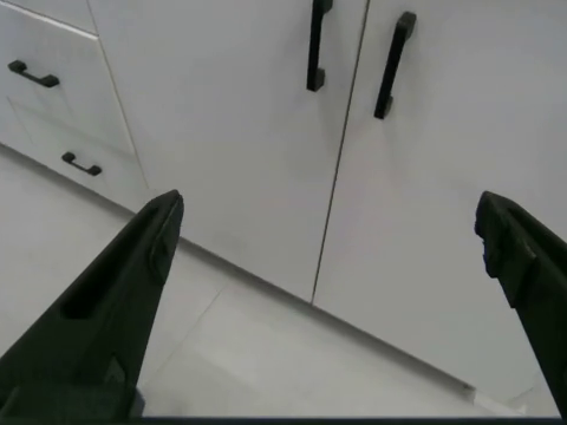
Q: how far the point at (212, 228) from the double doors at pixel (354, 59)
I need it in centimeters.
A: 48.2 cm
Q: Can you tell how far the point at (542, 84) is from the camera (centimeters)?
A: 30.0 cm
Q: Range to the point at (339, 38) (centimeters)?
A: 37.1 cm
